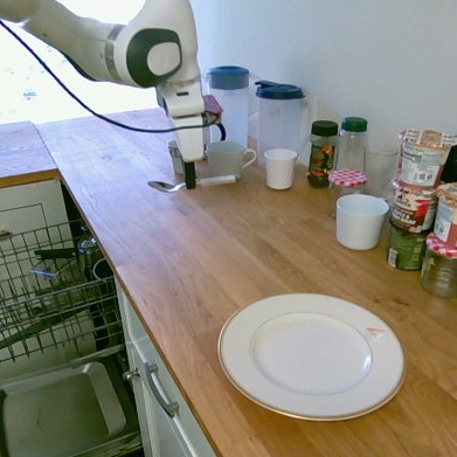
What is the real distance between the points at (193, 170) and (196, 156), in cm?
10.7
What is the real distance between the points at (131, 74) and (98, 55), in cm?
6.8
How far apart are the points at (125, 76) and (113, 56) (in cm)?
3.1
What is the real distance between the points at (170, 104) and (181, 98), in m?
0.024
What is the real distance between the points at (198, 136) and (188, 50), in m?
0.138
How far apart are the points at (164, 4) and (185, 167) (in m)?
0.288
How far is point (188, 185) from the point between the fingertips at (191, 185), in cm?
1.2
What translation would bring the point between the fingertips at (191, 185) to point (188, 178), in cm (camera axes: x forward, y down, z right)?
-2.4, -1.0, -0.2
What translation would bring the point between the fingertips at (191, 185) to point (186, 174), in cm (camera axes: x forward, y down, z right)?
-3.2, -1.5, -0.6
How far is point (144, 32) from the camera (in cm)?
67.4
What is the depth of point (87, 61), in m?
0.728
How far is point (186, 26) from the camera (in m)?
0.737
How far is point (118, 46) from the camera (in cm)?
67.9
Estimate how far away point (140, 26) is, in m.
0.680
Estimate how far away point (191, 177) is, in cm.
92.3
